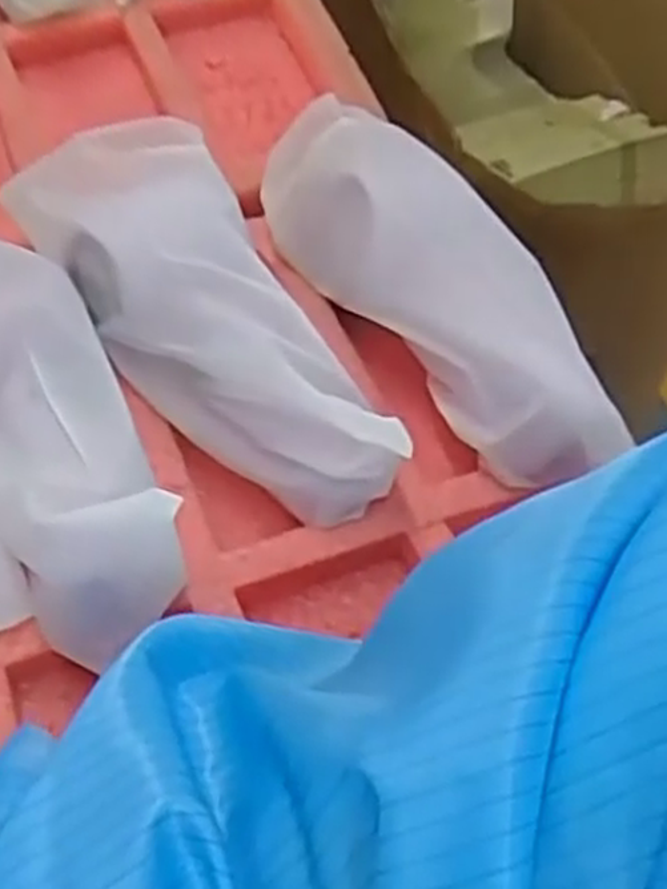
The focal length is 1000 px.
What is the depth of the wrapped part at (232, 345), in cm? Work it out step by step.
Endpoints: (77, 136), (349, 520)
True size ≈ 18.0 cm
Size in the image = √((349 − 77)² + (520 − 136)²) = 471 px
Depth = focal length × true size / size in the image = 1000 × 18.0 / 471 = 38.2 cm
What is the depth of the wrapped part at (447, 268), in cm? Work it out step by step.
Endpoints: (289, 125), (609, 461)
True size ≈ 18.8 cm
Size in the image = √((609 − 289)² + (461 − 125)²) = 464 px
Depth = focal length × true size / size in the image = 1000 × 18.8 / 464 = 40.5 cm
